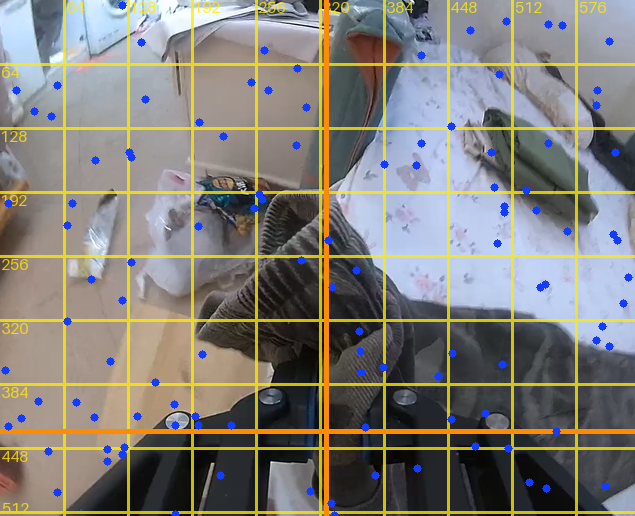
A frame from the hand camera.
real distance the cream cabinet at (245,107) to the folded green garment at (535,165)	616 mm
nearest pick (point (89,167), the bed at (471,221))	the bed at (471,221)
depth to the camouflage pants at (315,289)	91 mm
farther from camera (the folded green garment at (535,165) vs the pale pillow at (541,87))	the pale pillow
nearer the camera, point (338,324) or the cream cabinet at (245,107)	point (338,324)
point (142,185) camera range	903 mm
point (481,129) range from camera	506 mm
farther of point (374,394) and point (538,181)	point (538,181)
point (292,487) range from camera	209 mm
